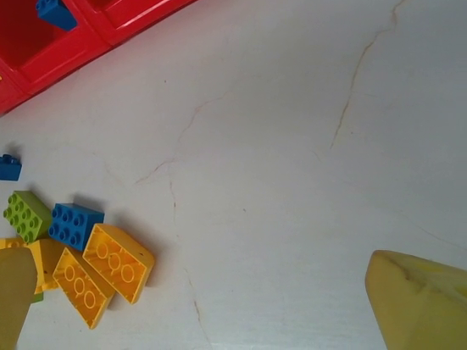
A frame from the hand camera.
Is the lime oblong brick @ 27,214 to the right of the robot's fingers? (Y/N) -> N
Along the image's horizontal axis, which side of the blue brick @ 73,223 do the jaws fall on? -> right
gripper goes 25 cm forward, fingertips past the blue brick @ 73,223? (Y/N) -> Y
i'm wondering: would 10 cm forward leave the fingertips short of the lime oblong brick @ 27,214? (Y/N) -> Y
